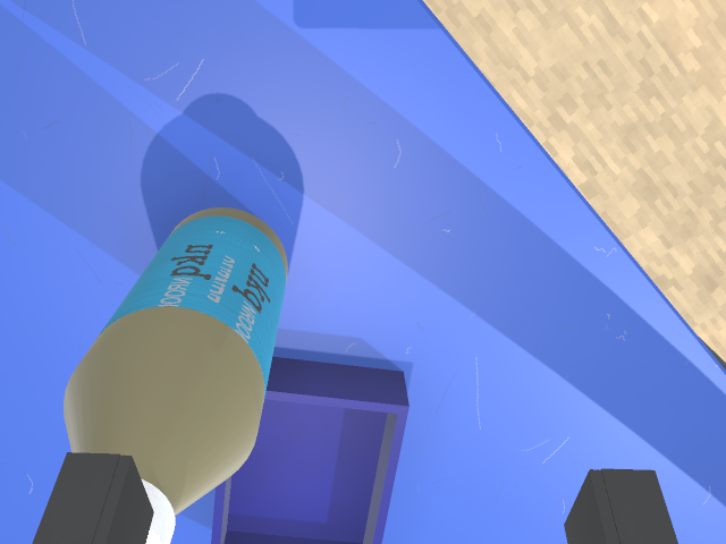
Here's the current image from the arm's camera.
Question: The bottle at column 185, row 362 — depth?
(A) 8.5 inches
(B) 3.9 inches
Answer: A

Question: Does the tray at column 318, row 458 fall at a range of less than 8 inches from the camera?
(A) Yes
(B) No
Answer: B

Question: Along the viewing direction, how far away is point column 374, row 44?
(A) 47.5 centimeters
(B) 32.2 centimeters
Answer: B

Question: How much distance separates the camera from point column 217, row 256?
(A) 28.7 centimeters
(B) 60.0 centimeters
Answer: A

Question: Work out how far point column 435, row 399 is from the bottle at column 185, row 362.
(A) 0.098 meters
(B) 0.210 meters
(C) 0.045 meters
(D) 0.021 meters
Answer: B

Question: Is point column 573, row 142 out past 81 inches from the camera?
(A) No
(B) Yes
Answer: A

